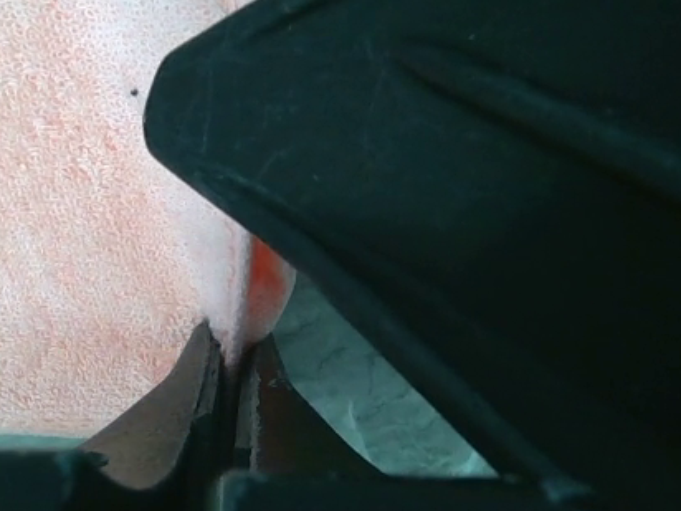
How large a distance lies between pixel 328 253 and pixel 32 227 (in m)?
0.111

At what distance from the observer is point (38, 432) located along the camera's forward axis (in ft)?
0.539

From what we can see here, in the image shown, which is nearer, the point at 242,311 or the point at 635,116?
the point at 635,116

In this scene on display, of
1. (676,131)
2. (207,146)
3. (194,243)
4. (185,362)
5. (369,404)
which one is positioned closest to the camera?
(676,131)

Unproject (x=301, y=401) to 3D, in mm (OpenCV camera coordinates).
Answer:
(-6, 22, 99)

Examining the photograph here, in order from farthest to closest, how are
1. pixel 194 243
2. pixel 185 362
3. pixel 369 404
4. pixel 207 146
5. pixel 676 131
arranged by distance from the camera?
1. pixel 369 404
2. pixel 194 243
3. pixel 185 362
4. pixel 207 146
5. pixel 676 131

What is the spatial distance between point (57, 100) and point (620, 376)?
12.9cm

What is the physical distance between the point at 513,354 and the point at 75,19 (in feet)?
0.393

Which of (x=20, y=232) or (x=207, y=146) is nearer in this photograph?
(x=207, y=146)

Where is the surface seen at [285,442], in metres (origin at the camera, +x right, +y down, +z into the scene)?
(-0.007, 0.024, 0.082)

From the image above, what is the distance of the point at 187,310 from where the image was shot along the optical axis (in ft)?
0.506

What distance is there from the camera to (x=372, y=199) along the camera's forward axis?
0.064 m

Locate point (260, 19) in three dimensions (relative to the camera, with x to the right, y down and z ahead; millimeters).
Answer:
(-8, -24, 66)

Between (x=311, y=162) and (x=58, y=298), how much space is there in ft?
0.368

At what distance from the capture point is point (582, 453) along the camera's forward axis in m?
0.053

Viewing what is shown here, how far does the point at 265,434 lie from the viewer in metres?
0.085

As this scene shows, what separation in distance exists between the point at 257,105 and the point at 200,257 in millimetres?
84

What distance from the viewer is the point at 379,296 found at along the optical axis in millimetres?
62

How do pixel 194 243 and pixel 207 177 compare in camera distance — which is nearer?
pixel 207 177

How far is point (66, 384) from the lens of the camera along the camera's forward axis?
16.1 cm

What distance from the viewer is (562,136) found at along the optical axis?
5.4cm

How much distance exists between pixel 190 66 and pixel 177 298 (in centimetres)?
9.2

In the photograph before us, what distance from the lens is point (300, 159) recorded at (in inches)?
2.63
